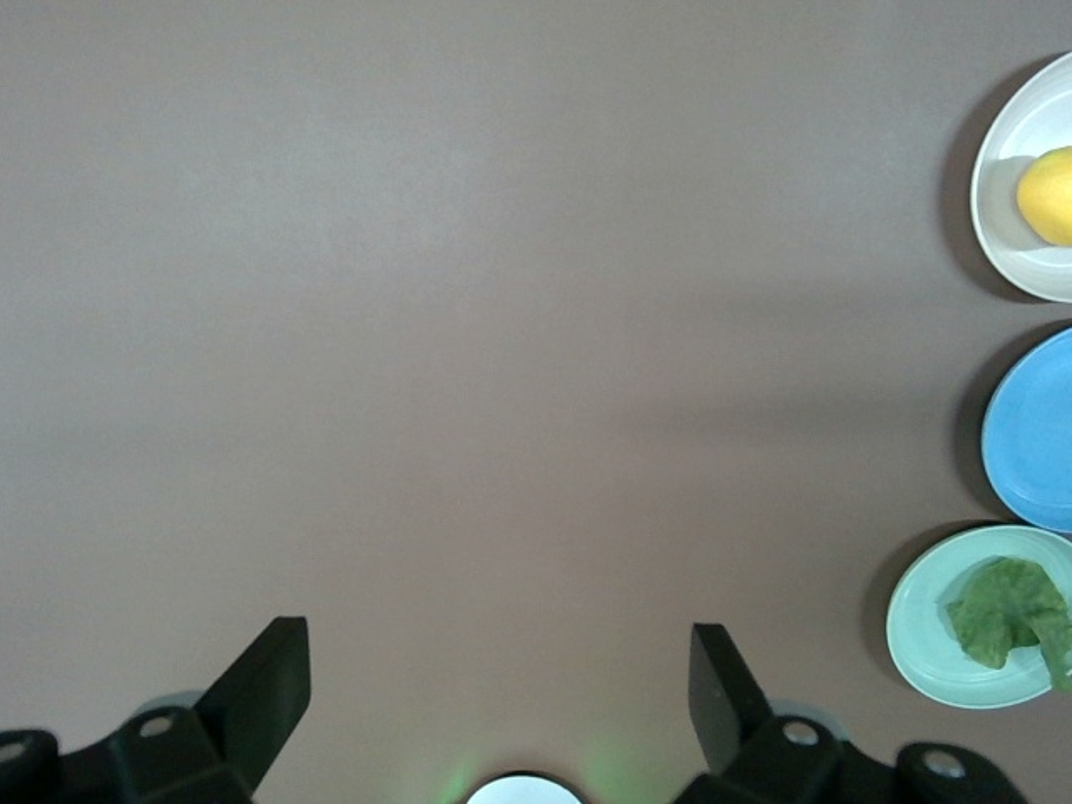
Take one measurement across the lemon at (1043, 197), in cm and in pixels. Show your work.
True size ≈ 6.3 cm
Endpoints: (1043, 156), (1043, 238)
Size in the image = 238 - 156 = 82 px
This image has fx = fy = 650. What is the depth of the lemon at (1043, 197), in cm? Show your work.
Depth = focal length · true size / size in the image = 650 · 6.3 / 82 = 49.9 cm
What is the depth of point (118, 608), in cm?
68.1
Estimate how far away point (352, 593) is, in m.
0.664
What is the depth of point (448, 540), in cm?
64.4
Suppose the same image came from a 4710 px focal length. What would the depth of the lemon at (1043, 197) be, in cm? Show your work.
Depth = focal length · true size / size in the image = 4710 · 6.3 / 82 = 361.9 cm
